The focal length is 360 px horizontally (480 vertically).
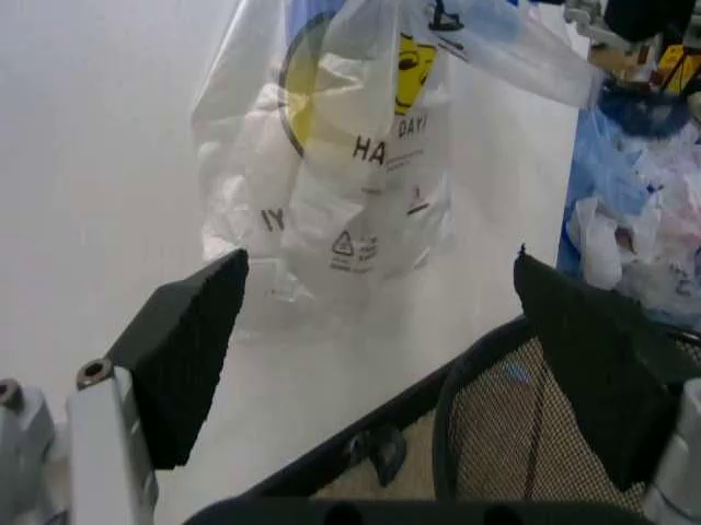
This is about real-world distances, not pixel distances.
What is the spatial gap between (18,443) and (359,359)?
1.358 ft

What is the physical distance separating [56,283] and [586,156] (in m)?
0.924

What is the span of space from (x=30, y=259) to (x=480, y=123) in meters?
0.508

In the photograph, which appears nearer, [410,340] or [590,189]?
[410,340]

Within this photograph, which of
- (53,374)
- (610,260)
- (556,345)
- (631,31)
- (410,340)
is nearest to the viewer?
(556,345)

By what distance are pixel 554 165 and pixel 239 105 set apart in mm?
572

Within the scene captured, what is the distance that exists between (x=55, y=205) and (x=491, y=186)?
1.727ft

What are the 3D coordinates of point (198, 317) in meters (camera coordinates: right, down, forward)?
(-0.040, 0.011, 0.095)

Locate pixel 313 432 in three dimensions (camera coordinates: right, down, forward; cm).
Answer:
(-4.4, 16.0, 45.1)

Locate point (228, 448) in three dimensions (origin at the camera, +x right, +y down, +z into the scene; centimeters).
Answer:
(-13.2, 15.3, 39.0)

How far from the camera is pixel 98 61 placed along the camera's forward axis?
0.846 feet

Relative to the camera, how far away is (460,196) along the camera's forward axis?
0.510 meters

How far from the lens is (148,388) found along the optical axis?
0.075 metres

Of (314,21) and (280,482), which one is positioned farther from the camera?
(280,482)

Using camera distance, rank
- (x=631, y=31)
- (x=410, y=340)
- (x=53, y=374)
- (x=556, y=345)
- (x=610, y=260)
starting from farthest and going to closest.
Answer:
1. (x=610, y=260)
2. (x=410, y=340)
3. (x=53, y=374)
4. (x=631, y=31)
5. (x=556, y=345)

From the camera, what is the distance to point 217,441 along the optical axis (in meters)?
0.380

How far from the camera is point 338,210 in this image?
37.3 centimetres

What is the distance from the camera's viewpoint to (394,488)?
1.585 ft

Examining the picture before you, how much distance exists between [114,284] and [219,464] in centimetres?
18.6

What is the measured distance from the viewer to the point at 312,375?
1.414 ft

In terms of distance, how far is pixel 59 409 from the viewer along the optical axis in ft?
0.958

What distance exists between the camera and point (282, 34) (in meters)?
0.301

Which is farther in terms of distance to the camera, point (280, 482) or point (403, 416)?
point (403, 416)
